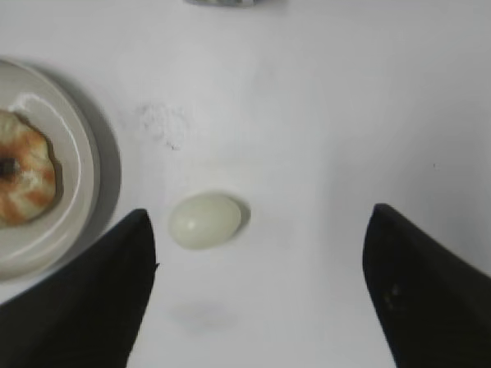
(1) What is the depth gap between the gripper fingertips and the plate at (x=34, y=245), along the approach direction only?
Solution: 20.6 cm
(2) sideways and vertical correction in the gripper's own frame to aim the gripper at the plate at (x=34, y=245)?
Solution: 20.1 cm left, then 15.2 cm down
